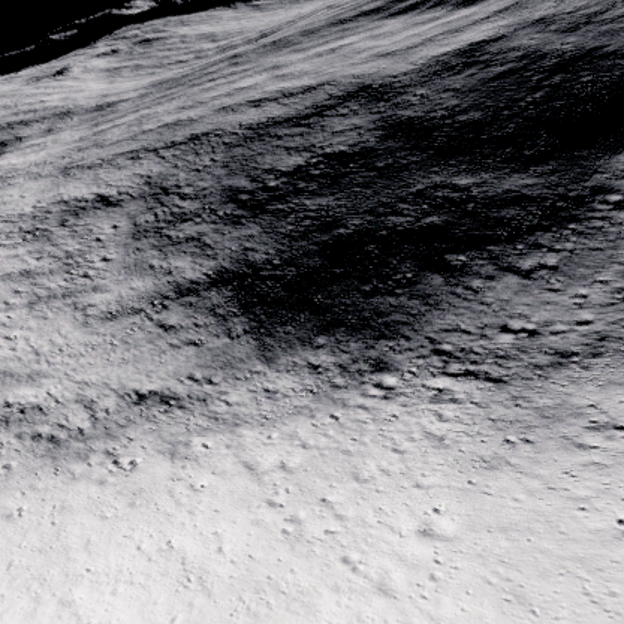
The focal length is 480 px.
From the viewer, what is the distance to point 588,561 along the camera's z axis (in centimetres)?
1656

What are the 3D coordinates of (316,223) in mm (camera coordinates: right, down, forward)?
(656, -9364, 49715)

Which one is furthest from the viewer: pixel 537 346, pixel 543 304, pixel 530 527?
pixel 543 304

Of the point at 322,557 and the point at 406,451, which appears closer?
the point at 322,557

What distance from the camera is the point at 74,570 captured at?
24045 mm

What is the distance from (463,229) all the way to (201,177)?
39.9 metres

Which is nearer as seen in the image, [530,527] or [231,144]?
[530,527]

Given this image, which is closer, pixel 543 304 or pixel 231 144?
pixel 543 304

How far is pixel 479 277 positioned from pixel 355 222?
52.6ft

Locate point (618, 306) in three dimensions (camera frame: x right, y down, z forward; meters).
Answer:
(18.51, -0.41, 27.33)

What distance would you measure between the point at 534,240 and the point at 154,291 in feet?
113

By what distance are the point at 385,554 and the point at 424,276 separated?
2314 centimetres

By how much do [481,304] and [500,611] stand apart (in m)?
21.0

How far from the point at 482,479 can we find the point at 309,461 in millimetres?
9635

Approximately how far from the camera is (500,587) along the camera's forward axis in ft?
55.4

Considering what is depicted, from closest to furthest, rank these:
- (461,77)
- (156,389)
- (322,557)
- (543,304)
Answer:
(322,557)
(543,304)
(156,389)
(461,77)

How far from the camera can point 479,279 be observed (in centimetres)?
3528

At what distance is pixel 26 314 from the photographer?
4669 cm

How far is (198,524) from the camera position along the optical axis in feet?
82.1

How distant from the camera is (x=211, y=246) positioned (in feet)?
170

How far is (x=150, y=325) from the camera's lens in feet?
143

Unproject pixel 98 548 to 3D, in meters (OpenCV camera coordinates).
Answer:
(-10.40, 11.56, 25.26)

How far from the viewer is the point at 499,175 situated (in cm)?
4401
